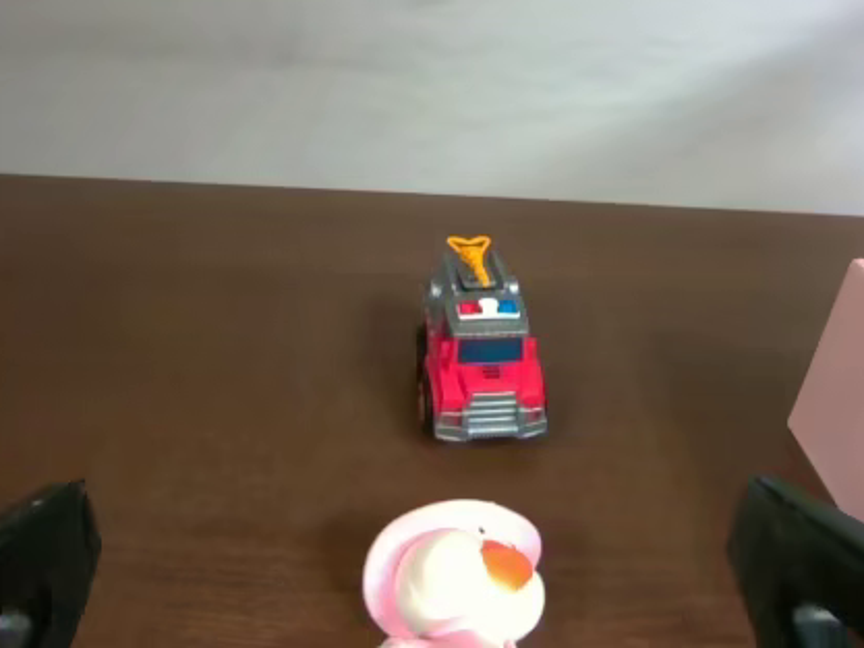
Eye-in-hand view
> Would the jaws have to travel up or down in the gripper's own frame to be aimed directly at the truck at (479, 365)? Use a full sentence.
In the gripper's own frame, the vertical direction toward the truck at (479, 365) is down.
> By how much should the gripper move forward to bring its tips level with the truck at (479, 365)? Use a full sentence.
Ignoring sideways offset, the truck at (479, 365) is ahead of the fingertips along the approach axis by 8.3 inches.
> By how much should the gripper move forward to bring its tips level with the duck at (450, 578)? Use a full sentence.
Ignoring sideways offset, the duck at (450, 578) is ahead of the fingertips along the approach axis by 3.5 inches.
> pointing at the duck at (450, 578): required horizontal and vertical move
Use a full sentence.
You point straight at the duck at (450, 578) after moving 0.5 inches right and 4.7 inches down.
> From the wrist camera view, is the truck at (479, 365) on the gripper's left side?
No
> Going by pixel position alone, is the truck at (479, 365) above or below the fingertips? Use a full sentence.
The truck at (479, 365) appears above the fingertips in the shot.
